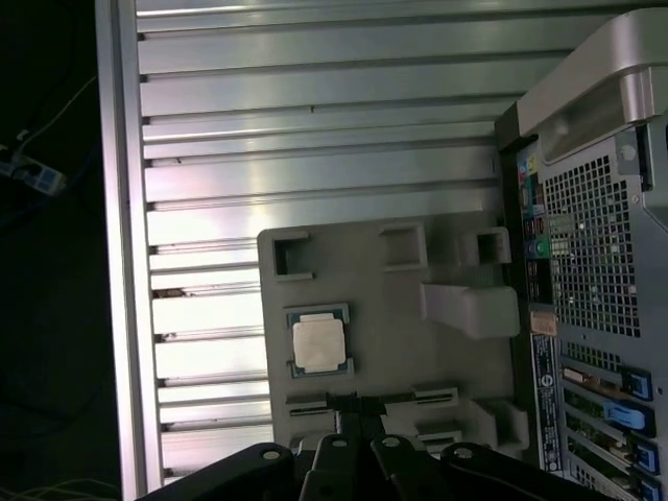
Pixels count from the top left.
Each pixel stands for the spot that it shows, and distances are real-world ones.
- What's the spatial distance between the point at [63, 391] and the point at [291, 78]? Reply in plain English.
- Roughly 1189 mm.
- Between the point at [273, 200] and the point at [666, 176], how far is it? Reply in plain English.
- I get 281 mm.
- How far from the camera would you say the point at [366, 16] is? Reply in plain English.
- Estimated at 385 mm.
